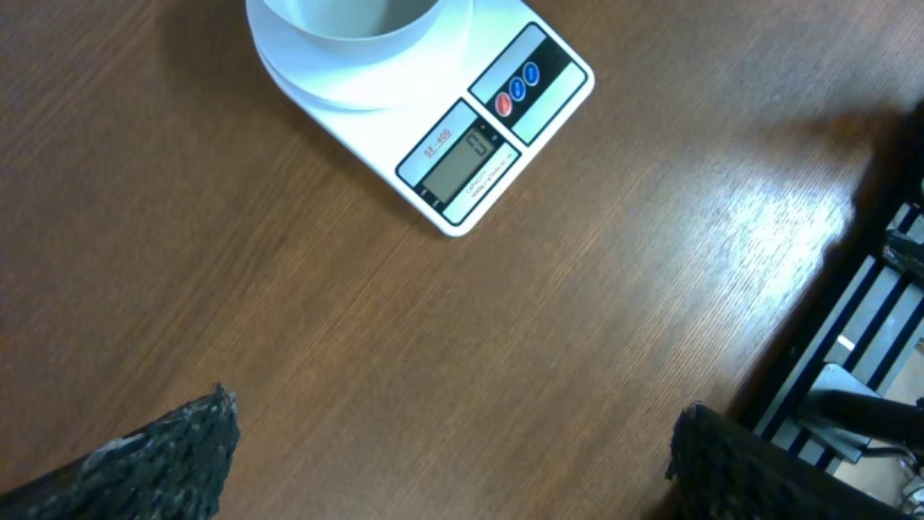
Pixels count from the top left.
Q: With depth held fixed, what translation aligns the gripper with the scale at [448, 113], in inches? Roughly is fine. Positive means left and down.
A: [0, -1]
